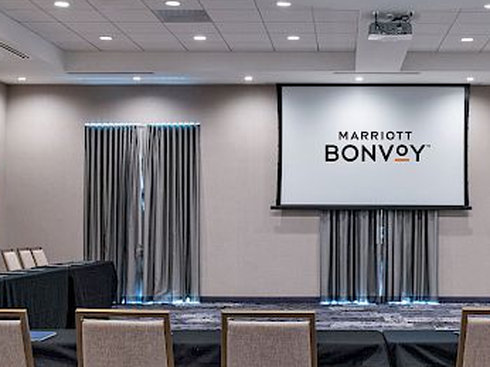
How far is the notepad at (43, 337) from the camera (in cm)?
394.6
